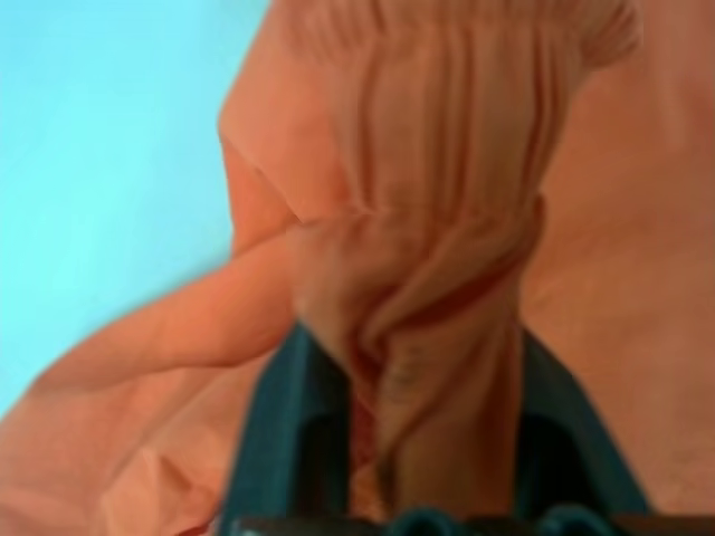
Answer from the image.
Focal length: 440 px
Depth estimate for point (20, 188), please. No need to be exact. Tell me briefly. Close to 0.21m.
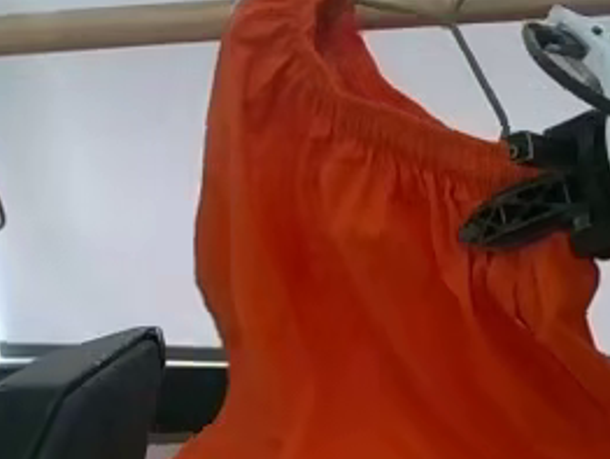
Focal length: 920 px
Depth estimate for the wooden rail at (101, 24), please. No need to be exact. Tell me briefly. Close to 0.72m.
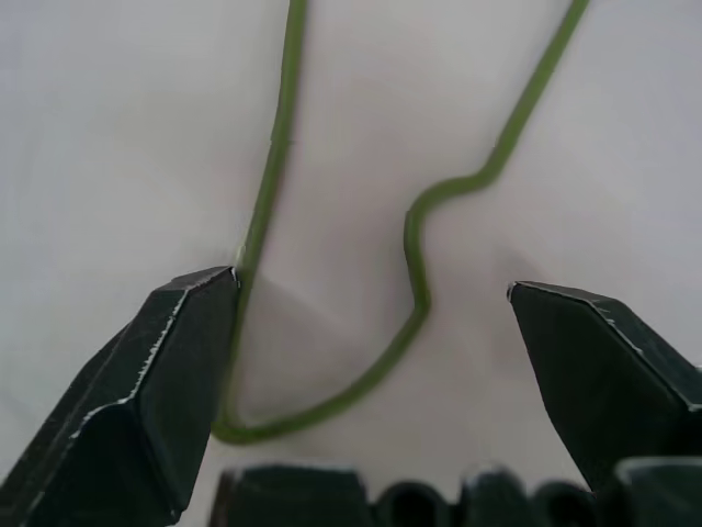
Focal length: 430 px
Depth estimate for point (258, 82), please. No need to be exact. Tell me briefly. Close to 0.12m.
